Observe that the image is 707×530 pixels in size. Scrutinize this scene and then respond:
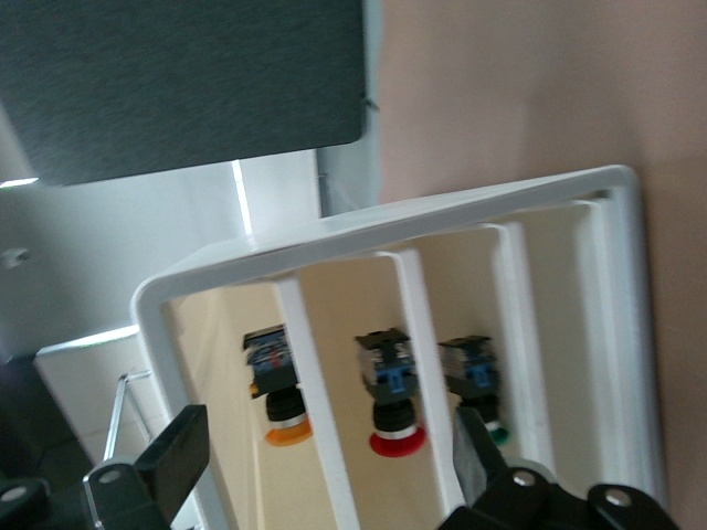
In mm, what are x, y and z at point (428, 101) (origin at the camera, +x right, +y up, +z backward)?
(83, 198, -500)

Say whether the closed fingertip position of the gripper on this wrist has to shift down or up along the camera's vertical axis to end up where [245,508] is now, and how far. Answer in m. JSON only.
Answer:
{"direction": "down", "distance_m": 0.078}

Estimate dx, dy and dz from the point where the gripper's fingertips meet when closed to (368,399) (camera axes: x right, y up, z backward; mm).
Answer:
(18, -28, -134)

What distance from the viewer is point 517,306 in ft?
0.855

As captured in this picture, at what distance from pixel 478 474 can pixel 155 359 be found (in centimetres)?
14.9

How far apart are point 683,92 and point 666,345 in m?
0.153

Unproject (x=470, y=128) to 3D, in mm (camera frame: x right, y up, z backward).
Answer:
(114, 142, -430)

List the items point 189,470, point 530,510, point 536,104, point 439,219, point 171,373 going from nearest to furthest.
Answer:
point 530,510 < point 189,470 < point 171,373 < point 439,219 < point 536,104

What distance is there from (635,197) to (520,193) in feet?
0.282

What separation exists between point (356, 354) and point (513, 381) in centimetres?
10.9

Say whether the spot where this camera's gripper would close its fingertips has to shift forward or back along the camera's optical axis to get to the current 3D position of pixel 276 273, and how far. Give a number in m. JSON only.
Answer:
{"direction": "forward", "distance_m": 0.042}

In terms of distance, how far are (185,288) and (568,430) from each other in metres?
0.293

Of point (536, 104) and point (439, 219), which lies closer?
point (439, 219)

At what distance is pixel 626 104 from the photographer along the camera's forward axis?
0.264 metres

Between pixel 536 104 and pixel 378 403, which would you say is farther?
pixel 536 104

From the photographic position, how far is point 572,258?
0.971ft

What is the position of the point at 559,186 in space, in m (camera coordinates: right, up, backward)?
(0.118, 0.049, -0.248)

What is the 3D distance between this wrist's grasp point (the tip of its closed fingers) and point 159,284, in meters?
0.100

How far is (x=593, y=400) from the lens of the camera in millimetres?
312

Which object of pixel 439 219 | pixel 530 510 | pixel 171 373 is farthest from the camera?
pixel 439 219

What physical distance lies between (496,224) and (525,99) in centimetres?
16.2

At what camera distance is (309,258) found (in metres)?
0.208

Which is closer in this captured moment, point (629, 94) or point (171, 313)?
point (171, 313)

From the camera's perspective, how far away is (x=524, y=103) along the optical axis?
34.9 cm

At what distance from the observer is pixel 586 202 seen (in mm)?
265

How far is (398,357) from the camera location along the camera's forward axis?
0.271 m

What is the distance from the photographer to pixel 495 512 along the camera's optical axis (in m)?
0.088
